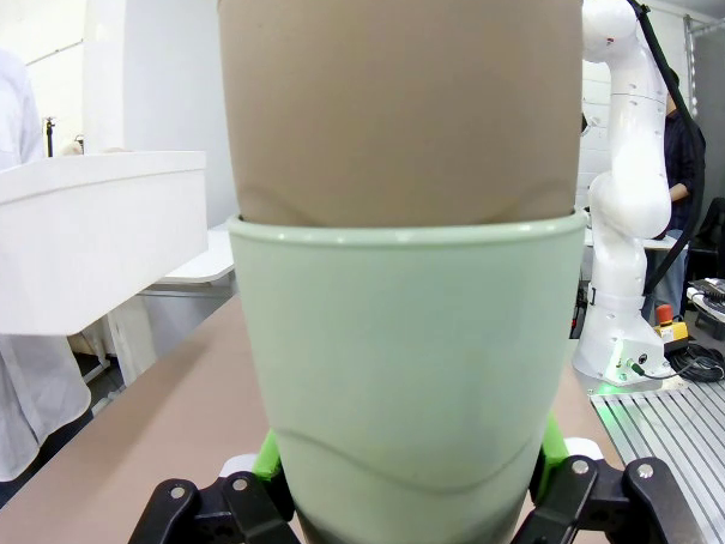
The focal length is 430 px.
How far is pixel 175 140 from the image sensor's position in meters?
2.098

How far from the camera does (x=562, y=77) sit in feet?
0.201

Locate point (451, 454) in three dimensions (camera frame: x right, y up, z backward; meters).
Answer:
(0.016, -0.034, -0.075)

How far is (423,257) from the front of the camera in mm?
61

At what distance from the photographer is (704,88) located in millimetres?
2974

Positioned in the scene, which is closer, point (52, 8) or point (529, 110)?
point (529, 110)

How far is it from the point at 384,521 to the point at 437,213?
0.213 feet

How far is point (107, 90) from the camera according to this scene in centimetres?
162.0

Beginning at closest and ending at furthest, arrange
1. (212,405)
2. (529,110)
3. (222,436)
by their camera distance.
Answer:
1. (529,110)
2. (222,436)
3. (212,405)

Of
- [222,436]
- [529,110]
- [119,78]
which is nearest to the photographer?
[529,110]

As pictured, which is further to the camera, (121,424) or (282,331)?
(121,424)

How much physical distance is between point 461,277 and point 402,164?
0.018 meters

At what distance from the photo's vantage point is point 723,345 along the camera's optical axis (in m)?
0.791

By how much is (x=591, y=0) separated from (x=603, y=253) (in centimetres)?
45.9

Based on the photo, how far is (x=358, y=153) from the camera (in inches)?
2.42

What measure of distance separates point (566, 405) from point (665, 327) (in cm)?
55.3

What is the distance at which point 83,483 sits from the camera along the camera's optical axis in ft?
1.104

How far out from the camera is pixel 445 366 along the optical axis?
68 mm

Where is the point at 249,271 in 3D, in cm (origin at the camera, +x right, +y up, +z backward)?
(-2.0, 0.0, -7.5)

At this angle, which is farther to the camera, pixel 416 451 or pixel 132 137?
pixel 132 137

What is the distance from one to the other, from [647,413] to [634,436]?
8.6cm

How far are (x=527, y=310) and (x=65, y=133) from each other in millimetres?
3252

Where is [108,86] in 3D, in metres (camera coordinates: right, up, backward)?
(-1.151, 0.842, -1.614)
